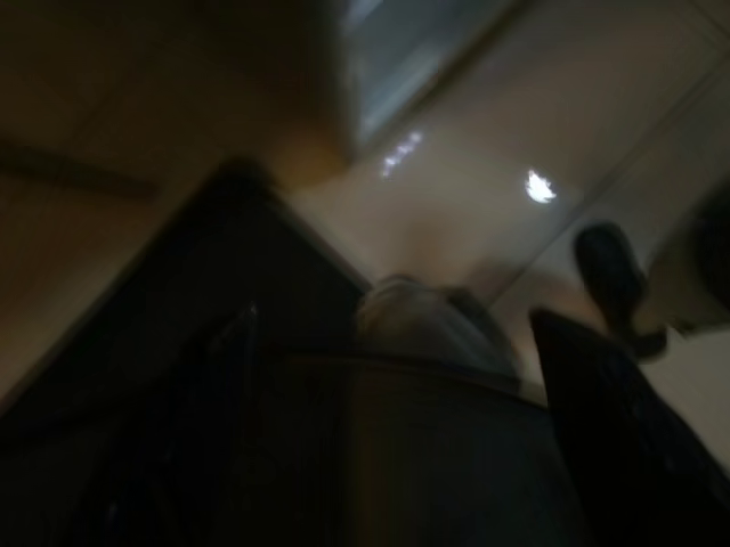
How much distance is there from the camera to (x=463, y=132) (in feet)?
2.004

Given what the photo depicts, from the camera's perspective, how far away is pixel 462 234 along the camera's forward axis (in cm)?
61.6

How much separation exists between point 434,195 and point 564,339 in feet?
1.750

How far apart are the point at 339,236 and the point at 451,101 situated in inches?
9.10

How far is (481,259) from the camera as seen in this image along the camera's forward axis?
0.616m

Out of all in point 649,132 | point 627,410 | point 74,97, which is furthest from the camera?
point 74,97

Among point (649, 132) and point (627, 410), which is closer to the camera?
point (627, 410)

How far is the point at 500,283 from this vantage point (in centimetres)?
61.4

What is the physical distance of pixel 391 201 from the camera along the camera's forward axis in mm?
615

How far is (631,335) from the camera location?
55.8 centimetres

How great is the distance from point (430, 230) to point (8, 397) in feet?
2.268

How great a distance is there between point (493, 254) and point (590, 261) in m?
0.119

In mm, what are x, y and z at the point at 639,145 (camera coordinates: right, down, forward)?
(352, -160, 603)

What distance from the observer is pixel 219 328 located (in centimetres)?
9.5

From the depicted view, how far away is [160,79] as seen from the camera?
32.70 inches

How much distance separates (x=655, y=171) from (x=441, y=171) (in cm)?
27.7

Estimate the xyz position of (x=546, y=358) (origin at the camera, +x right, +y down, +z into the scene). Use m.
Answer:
(0.039, 0.020, 0.101)

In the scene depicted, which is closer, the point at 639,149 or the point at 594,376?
the point at 594,376

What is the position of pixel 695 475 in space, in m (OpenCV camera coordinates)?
(0.044, 0.028, 0.063)

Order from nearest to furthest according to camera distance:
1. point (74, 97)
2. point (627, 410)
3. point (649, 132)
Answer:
point (627, 410) < point (649, 132) < point (74, 97)

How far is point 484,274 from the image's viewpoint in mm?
615

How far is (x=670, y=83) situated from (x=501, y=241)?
0.294 metres

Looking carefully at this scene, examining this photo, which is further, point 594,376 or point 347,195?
point 347,195
